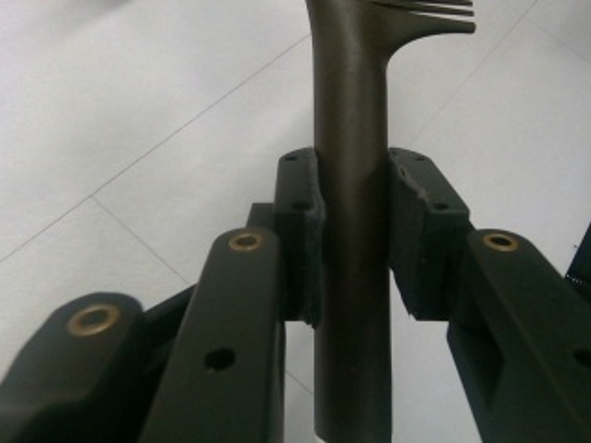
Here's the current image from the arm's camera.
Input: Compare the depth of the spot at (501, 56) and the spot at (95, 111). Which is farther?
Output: The spot at (501, 56).
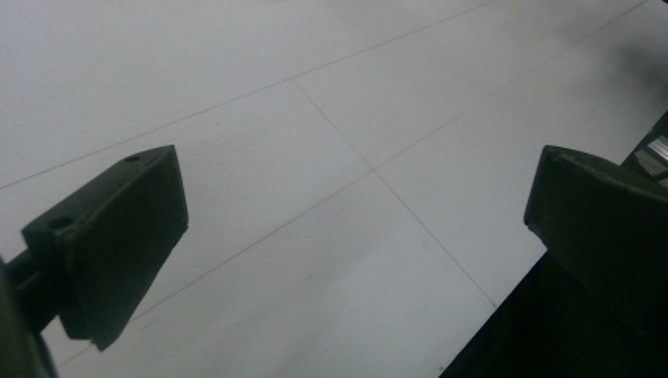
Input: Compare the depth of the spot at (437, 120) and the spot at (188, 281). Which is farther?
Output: The spot at (437, 120).
